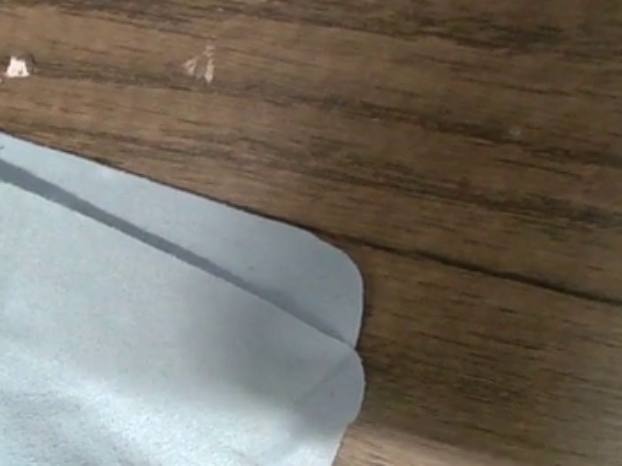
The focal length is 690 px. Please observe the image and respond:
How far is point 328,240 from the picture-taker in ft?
0.370

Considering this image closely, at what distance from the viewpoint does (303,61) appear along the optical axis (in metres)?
0.108

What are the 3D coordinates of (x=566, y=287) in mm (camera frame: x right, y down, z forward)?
(39, 8, 107)

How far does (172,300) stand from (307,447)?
0.035 m

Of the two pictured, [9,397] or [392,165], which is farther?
[9,397]

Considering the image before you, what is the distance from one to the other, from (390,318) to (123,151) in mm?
53

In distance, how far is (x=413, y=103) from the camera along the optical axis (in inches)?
4.19

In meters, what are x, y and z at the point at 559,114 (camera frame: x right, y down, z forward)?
(0.035, -0.017, 0.103)

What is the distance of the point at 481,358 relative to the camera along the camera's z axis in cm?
11.2

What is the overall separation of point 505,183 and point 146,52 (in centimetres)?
6.0

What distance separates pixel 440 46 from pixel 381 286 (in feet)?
0.123

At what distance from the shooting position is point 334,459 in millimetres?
120

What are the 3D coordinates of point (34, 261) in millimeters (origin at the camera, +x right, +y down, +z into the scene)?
(-51, 5, 123)

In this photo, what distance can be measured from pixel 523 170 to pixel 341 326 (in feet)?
0.122

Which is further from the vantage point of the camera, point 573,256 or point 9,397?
point 9,397

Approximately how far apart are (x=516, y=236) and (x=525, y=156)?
1.2cm

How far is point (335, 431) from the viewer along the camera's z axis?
11.8cm

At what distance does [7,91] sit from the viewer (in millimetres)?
118

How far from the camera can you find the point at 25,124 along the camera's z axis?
11.9cm

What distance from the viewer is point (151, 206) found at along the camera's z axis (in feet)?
0.384
